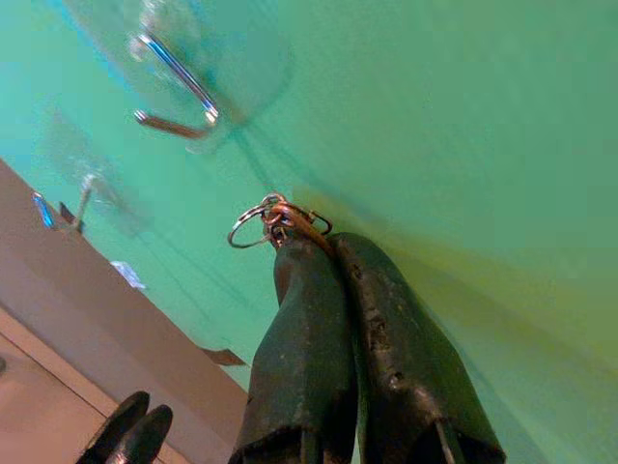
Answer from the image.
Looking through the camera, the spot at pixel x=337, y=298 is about 73mm away.
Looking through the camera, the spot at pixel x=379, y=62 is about 71mm away.
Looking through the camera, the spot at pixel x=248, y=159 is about 107mm away.
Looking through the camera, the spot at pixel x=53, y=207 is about 251mm away.
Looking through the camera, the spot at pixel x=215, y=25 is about 85mm away.
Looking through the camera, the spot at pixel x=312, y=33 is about 75mm away.
